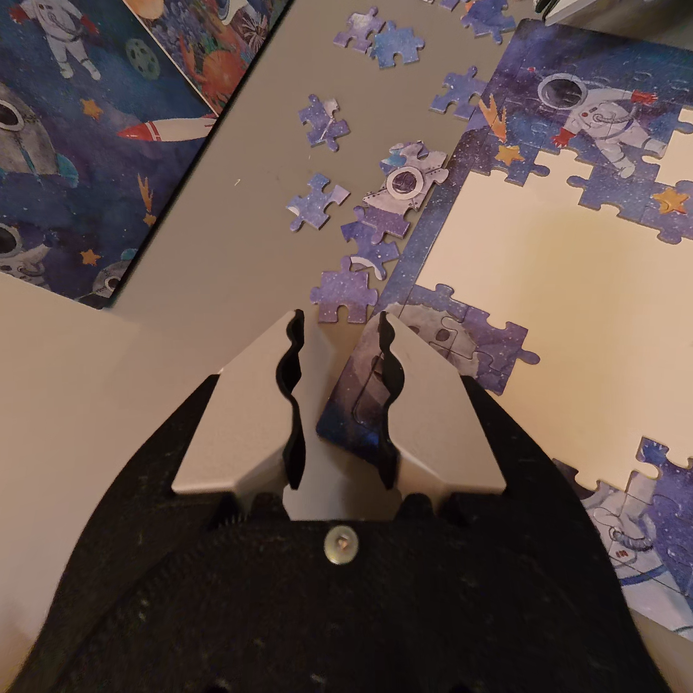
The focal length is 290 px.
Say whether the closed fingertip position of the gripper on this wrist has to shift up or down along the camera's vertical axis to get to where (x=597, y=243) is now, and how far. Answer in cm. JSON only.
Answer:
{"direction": "up", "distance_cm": 4.1}

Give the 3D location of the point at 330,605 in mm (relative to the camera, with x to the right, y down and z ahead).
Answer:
(-2, 39, 43)

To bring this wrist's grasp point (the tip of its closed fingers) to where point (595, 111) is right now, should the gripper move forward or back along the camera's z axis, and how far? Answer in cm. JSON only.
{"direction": "forward", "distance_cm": 2.3}

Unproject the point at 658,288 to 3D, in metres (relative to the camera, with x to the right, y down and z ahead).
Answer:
(0.160, -0.030, 0.149)

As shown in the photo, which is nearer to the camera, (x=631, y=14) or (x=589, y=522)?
(x=589, y=522)

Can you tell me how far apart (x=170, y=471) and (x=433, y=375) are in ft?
0.25

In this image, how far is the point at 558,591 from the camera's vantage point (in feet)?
0.15

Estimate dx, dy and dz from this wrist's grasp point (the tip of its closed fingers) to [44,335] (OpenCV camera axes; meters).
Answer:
(-0.186, 0.008, 0.027)

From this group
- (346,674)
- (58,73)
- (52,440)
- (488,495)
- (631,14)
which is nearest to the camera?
(346,674)

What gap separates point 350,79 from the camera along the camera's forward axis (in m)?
0.20

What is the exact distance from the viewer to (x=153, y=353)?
0.558 ft

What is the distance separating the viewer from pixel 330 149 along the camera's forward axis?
19.0 centimetres

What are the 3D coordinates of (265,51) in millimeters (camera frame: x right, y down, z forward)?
(-60, -218, 215)

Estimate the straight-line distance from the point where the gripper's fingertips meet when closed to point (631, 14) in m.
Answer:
0.28

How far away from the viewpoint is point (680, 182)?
0.16 meters

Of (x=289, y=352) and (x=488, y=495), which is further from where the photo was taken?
(x=289, y=352)

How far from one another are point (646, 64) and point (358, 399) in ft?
0.89

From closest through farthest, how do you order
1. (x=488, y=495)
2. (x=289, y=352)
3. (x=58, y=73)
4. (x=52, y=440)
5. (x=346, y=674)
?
1. (x=346, y=674)
2. (x=488, y=495)
3. (x=289, y=352)
4. (x=58, y=73)
5. (x=52, y=440)

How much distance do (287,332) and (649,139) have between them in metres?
0.23

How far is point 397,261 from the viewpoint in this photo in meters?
0.17

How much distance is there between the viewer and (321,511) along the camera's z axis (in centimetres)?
14.2

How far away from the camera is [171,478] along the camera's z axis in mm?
64

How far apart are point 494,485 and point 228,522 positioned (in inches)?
2.25

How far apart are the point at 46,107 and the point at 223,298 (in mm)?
115

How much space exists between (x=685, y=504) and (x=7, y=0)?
363 mm

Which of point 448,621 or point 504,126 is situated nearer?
point 448,621

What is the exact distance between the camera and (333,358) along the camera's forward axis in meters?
0.16
